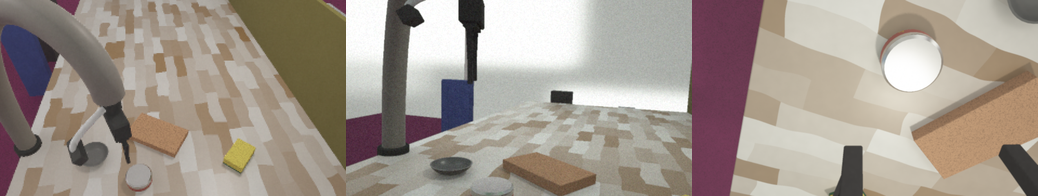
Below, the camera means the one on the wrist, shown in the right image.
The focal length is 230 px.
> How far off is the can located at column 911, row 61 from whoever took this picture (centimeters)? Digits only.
31.4
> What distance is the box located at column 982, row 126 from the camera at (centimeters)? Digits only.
38.7
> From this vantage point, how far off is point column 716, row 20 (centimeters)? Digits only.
110.3
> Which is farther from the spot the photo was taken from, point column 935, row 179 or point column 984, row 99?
point column 935, row 179
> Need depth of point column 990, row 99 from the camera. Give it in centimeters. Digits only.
36.4
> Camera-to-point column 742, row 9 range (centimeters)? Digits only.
108.1
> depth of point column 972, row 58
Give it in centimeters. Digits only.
35.2
